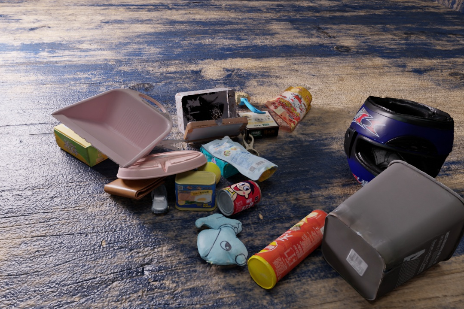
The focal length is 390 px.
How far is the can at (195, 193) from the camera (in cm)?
95.5
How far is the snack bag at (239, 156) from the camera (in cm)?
103.6
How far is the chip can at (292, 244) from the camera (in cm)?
83.3
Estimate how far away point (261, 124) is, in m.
1.232
